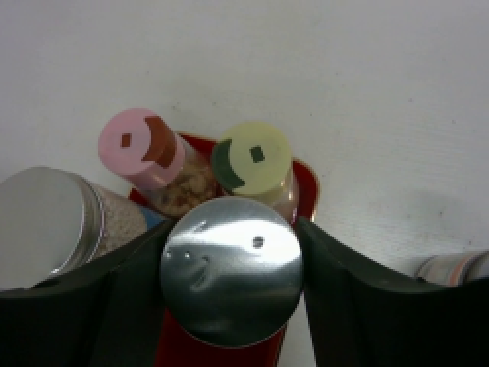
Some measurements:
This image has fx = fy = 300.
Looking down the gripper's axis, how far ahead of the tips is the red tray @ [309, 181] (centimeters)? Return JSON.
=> {"answer_cm": 9.1}
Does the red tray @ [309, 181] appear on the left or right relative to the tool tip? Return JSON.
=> {"answer": "right"}
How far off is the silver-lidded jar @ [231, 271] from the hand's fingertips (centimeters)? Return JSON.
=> {"answer_cm": 3.8}
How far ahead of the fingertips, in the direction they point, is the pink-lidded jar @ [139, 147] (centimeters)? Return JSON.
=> {"answer_cm": 5.7}
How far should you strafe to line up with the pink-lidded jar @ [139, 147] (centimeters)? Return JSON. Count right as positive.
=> {"right_cm": -6.0}
